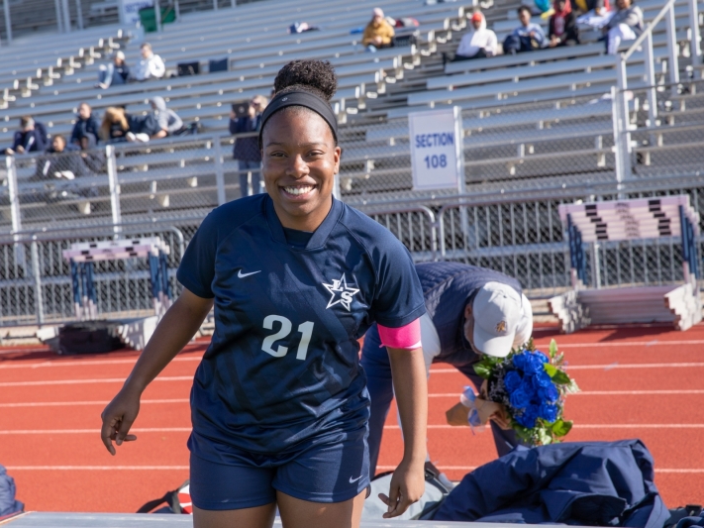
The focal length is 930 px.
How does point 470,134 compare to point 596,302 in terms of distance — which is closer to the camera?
point 596,302

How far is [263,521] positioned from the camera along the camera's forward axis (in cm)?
240

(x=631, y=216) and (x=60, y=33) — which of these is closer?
(x=631, y=216)

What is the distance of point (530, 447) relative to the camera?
13.7 feet

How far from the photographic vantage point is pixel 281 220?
243cm

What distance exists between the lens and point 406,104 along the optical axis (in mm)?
16843

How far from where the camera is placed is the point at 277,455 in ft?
7.81

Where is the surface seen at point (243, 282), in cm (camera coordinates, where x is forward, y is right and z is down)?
(238, -28, 5)

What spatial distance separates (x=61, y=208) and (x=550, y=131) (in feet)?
26.7

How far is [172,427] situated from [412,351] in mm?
5354

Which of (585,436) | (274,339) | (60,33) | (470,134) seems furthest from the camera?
(60,33)

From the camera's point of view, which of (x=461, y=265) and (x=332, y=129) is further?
(x=461, y=265)

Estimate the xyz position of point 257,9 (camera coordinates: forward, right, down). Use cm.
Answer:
(2400, -244, -659)

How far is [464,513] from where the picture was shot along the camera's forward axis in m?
4.06

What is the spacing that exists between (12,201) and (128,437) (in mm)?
12244

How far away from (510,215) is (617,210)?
4.71 feet

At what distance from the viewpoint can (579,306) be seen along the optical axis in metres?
10.4

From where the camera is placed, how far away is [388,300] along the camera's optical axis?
2472mm

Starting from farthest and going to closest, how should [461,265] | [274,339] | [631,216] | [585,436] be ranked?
1. [631,216]
2. [585,436]
3. [461,265]
4. [274,339]

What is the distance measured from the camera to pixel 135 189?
16123 mm

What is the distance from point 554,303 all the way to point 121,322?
17.5 ft

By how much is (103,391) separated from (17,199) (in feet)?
19.3

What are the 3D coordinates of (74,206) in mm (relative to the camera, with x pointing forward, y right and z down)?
(15751, -4723, -979)
